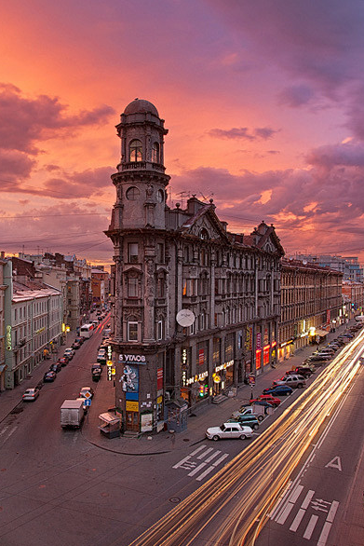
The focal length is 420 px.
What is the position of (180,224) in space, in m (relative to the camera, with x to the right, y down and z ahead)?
(-0.31, -5.61, 47.85)

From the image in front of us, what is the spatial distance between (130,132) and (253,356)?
137 ft

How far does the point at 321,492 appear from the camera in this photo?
31.0m

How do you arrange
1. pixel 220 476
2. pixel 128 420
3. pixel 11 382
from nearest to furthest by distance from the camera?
pixel 220 476, pixel 128 420, pixel 11 382

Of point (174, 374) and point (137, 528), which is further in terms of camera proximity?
point (174, 374)

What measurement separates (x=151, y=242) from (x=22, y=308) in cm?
3250

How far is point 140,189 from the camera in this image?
42.8m

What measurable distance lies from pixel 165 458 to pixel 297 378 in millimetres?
32909

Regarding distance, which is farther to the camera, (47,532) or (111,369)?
(111,369)

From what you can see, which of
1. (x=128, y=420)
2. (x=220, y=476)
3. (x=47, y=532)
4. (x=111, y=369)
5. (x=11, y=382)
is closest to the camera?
(x=47, y=532)

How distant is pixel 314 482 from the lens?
3256cm

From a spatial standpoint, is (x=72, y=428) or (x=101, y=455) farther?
(x=72, y=428)

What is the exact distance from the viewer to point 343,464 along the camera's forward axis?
3620 cm

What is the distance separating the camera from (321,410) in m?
51.6

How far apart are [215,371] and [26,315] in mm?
32020

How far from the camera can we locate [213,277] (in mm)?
55093

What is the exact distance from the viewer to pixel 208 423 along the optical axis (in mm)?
46180

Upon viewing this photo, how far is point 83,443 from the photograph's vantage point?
39.4m

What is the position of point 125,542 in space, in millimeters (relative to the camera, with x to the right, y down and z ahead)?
(-3193, 14786, 23769)

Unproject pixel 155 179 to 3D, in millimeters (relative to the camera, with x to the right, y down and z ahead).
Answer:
(-2766, -9693, 43047)

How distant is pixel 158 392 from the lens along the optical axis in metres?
43.7

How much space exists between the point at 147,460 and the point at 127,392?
7.71 metres

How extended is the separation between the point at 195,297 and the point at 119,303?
10554 mm
